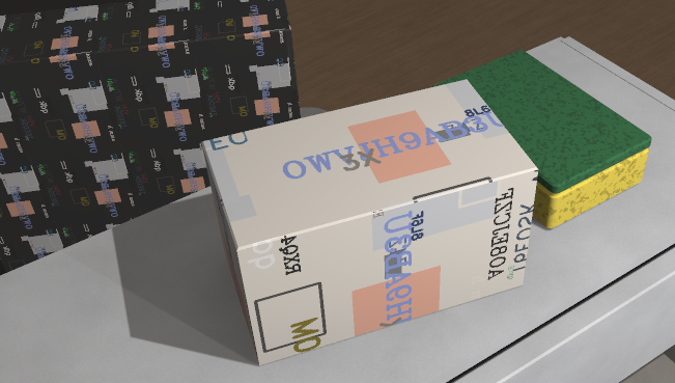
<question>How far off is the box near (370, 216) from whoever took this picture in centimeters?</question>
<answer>About 30.9 centimeters.</answer>
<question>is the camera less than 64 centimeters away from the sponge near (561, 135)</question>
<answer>Yep.</answer>
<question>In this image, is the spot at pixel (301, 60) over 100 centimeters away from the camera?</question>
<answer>Yep.</answer>
